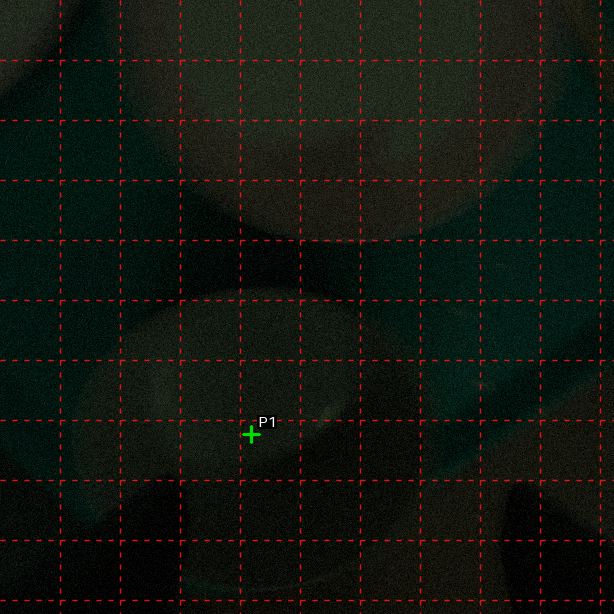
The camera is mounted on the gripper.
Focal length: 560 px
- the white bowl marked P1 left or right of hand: Left
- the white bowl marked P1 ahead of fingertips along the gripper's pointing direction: 119 millimetres
